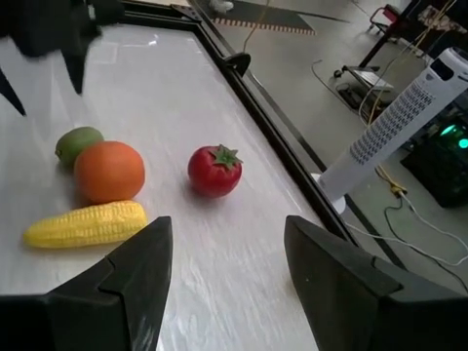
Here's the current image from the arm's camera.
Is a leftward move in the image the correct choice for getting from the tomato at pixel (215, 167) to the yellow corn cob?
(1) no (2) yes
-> 2
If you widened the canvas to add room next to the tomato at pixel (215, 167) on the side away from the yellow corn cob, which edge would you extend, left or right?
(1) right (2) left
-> 1
